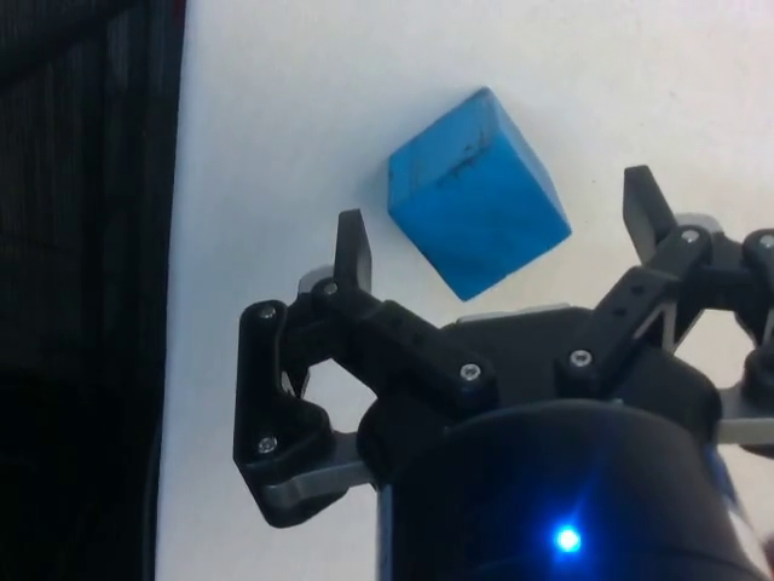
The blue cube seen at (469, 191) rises 5.6 centimetres from the tabletop.
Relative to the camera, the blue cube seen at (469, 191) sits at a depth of 25.6 centimetres.
